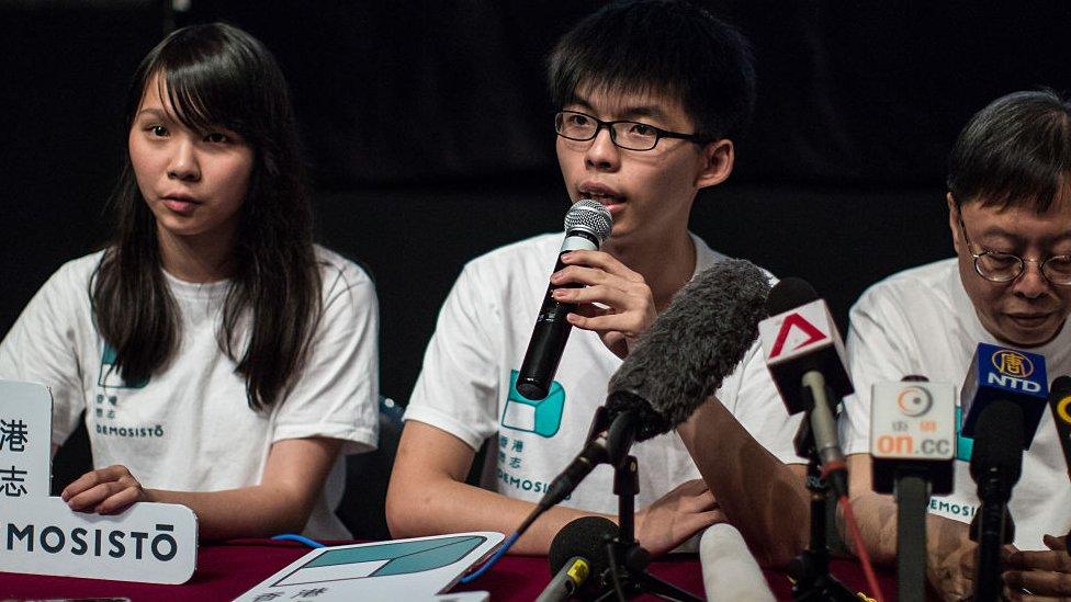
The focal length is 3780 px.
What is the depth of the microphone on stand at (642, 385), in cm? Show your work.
Endpoints: (748, 261), (546, 508)
True span: about 32.0 cm
Apparent span = sqrt((748 - 546)^2 + (508 - 261)^2) = 319 px
Distance = focal length * true span / apparent span = 3780 * 32.0 / 319 = 379.2 cm
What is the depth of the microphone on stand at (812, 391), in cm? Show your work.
Endpoints: (785, 278), (845, 496)
True span: about 22.0 cm
Apparent span = sqrt((845 - 785)^2 + (496 - 278)^2) = 226 px
Distance = focal length * true span / apparent span = 3780 * 22.0 / 226 = 368.0 cm
